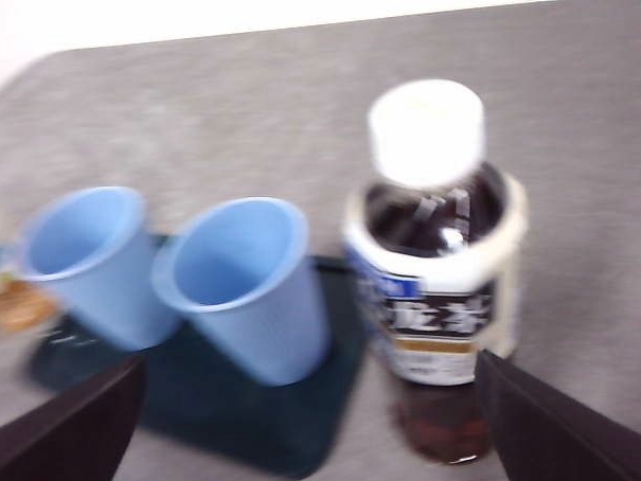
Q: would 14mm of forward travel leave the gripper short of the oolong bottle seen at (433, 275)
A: yep
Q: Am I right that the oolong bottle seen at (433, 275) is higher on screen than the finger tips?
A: Yep.
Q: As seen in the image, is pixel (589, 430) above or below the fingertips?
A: In the image, pixel (589, 430) is below the fingertips.
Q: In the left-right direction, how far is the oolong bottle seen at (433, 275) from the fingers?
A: Something like 3.8cm to the right.
